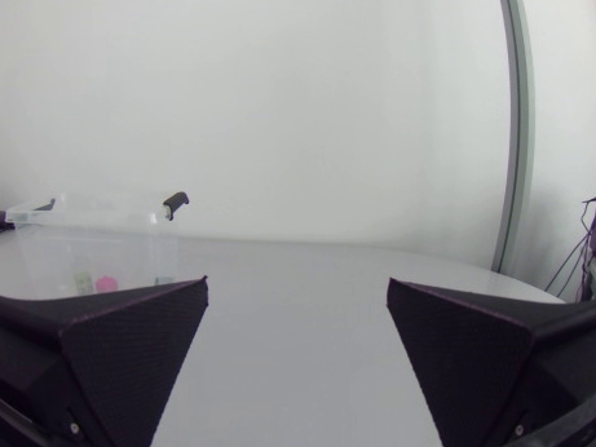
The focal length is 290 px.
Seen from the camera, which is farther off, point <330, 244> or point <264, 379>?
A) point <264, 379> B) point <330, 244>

B

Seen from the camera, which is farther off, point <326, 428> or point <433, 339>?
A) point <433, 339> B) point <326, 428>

B

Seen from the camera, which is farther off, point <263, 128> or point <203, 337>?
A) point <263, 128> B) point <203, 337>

A

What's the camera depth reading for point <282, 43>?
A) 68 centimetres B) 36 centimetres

A

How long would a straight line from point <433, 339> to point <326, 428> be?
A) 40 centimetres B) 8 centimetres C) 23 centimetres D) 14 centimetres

C

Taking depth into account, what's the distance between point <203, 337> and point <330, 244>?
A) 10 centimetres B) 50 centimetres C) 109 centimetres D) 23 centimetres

B

